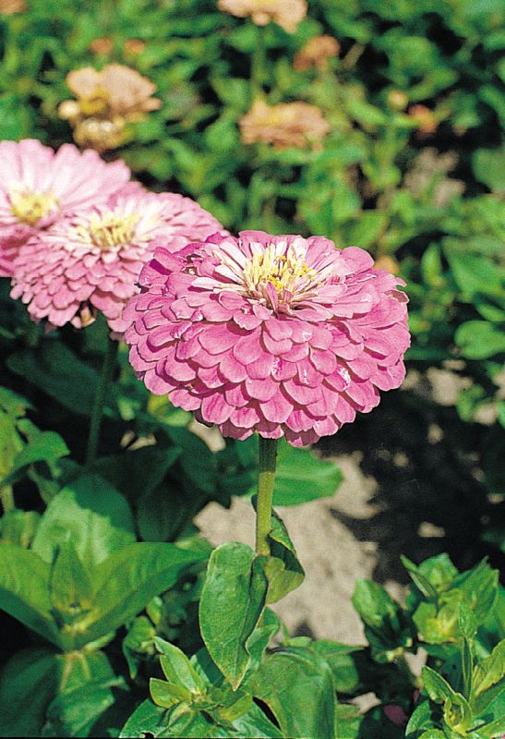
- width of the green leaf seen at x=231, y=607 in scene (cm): 2.2
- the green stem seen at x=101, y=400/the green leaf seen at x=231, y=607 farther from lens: green stem
